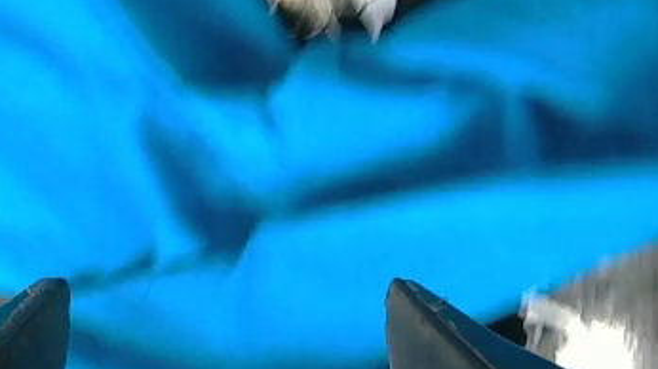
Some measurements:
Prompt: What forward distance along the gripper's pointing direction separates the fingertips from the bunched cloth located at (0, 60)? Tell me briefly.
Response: Estimated 0.124m.

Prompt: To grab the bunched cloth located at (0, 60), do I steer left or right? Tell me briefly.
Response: The bunched cloth located at (0, 60)? left.

